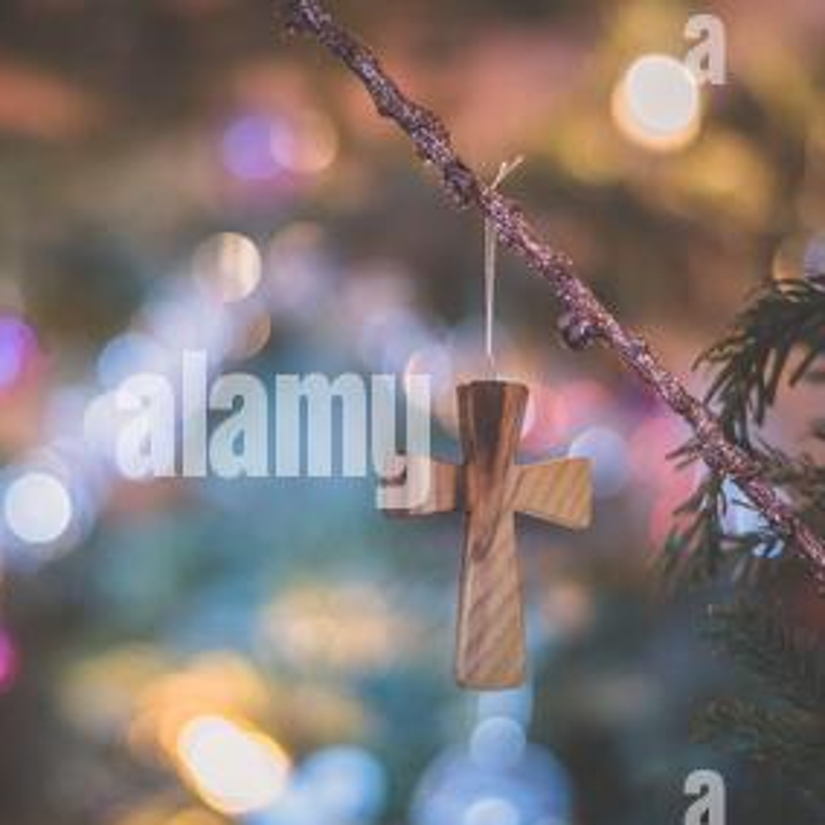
How far do you reckon the hanging thread seen at (489, 291) is from point (800, 678)? Answer: About 8.4 cm
What's the depth of the hanging thread seen at (489, 291) in this frame? Answer: About 43.9 cm
How far is point (800, 678) from where the picture was taken? Answer: About 44.5 cm
How far is point (486, 515) from me, looking through this camera? Answer: About 43.4 cm
